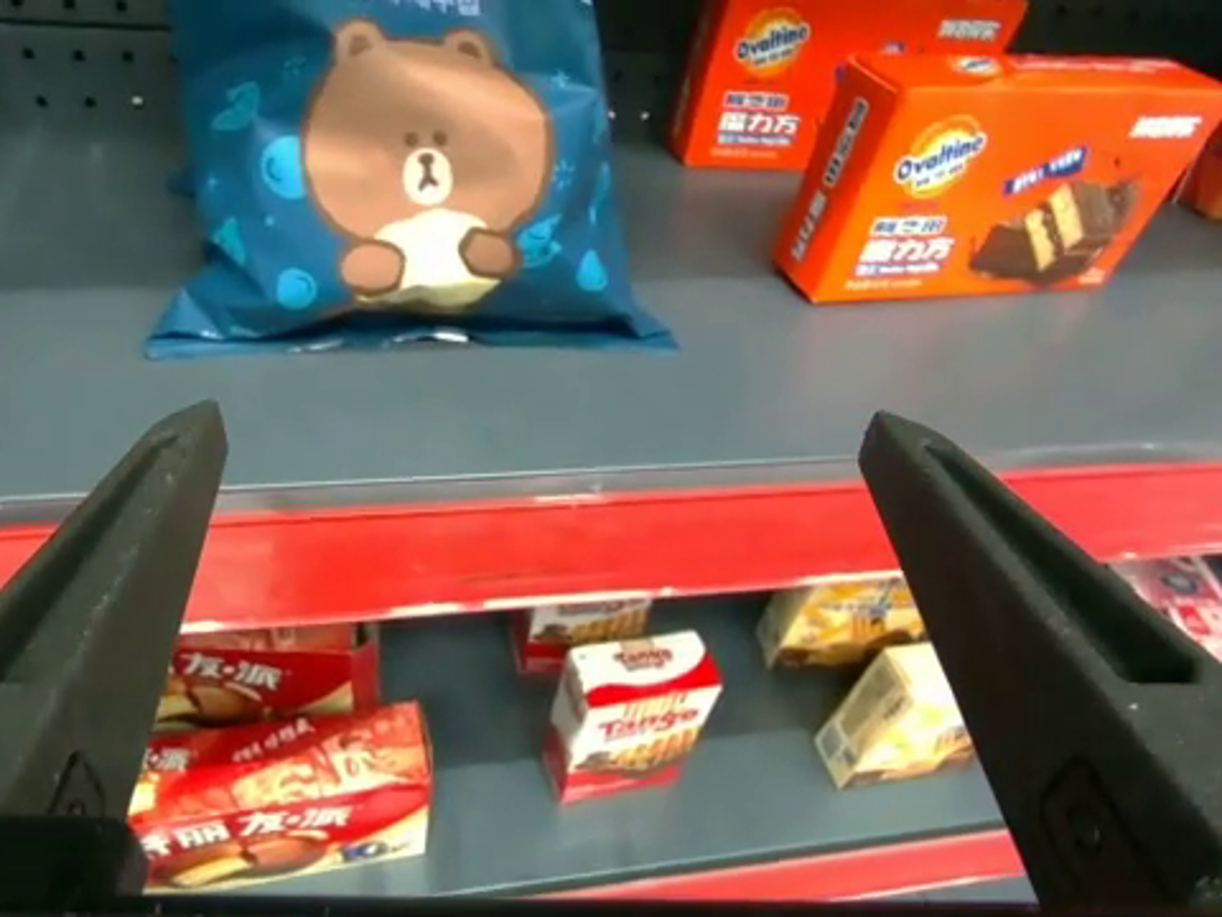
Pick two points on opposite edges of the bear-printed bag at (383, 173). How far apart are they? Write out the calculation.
True size ≈ 15.8 cm
Endpoints: (192, 178), (610, 168)
Size in the image = √((610 − 192)² + (178 − 168)²) = 418 px
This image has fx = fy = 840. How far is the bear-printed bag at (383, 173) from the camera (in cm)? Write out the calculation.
Distance = focal length × true size / size in the image = 840 × 15.8 / 418 = 31.8 cm
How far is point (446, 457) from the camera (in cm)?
31.0
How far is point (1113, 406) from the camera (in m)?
0.368
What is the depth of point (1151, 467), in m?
0.349
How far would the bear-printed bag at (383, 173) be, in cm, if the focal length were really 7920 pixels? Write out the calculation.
Distance = focal length × true size / size in the image = 7920 × 15.8 / 418 = 299.4 cm
